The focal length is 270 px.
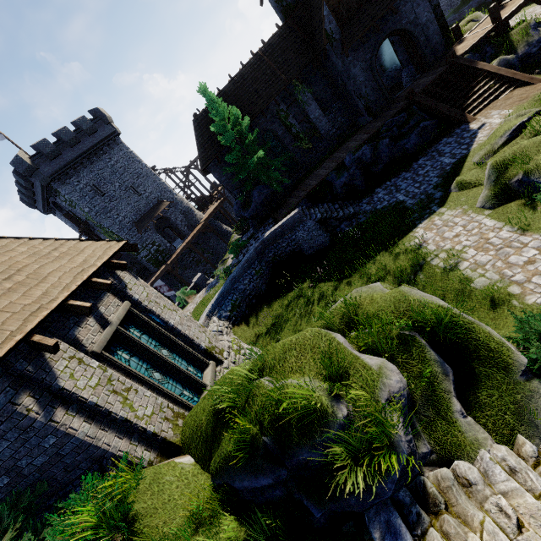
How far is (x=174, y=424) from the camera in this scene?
6.95 m

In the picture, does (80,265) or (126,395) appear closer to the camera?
(126,395)

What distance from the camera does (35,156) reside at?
27.3 m

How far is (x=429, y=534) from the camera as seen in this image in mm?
3660

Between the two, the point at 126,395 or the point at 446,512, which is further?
the point at 126,395

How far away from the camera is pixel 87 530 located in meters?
4.19

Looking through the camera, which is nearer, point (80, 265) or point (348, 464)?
point (348, 464)

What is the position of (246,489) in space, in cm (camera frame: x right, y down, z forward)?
(-44, 404, 498)

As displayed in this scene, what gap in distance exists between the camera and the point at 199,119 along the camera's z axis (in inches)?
883

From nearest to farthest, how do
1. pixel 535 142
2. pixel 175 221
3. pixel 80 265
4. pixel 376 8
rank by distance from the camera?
pixel 80 265, pixel 535 142, pixel 376 8, pixel 175 221

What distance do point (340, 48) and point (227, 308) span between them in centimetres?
1851

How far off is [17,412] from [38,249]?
203 inches

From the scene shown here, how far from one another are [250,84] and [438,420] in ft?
79.8

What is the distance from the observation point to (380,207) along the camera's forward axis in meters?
15.1

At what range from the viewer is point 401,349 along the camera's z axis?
5.71m

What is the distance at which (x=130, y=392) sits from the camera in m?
6.57

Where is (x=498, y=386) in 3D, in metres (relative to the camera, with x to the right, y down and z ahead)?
(4.24, 2.16, 5.04)

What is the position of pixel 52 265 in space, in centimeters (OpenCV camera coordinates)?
(-609, -13, 757)

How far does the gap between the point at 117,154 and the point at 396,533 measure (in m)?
39.4

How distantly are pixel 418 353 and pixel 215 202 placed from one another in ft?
138

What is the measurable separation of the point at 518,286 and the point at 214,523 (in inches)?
345

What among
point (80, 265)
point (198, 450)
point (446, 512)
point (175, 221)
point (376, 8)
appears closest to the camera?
point (446, 512)

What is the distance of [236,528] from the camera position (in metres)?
4.72
